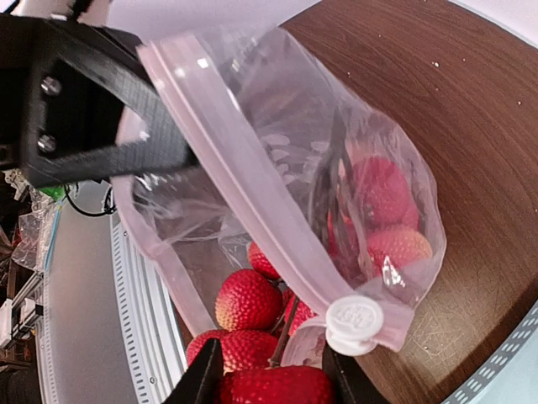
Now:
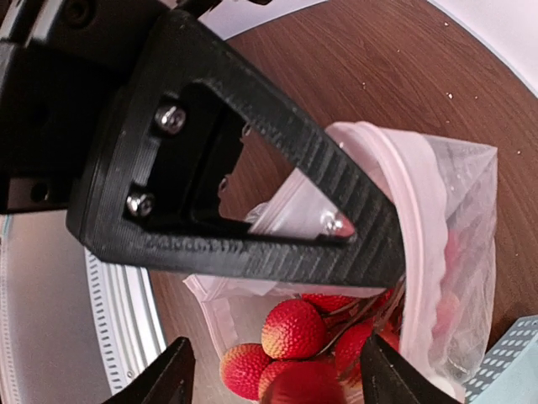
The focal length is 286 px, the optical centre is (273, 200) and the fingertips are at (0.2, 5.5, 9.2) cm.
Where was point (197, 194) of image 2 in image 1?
[95, 138]
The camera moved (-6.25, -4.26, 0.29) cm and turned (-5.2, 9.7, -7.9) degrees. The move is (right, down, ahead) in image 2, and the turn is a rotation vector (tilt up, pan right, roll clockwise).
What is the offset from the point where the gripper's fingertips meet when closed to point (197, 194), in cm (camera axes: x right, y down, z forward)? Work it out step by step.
Match in image 1: (95, 138)
Lens distortion: too large to triangulate
Depth by eye ≈ 8.1 cm
Right of the camera = (x − centre x) × depth / focal length = (197 − 273) × 8.1 / 286 = -2.2 cm
Down from the camera = (y − centre y) × depth / focal length = (194 − 200) × 8.1 / 286 = -0.2 cm
From the fingertips = (right, down, depth) − fingertips = (-2.2, -0.2, 8.1) − (0.2, 5.5, 9.2) = (-2.4, -5.7, -1.1) cm
Would closing now pinch that exact spot? no
